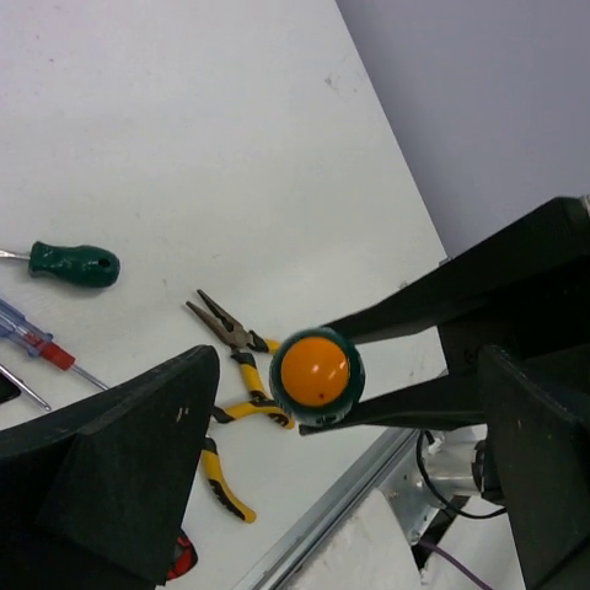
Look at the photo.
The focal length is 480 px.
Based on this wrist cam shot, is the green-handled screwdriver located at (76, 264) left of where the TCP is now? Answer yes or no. Yes
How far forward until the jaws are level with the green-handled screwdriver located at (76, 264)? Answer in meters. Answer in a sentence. The forward distance from the fingertips along the gripper's axis to the green-handled screwdriver located at (76, 264) is 0.166m.
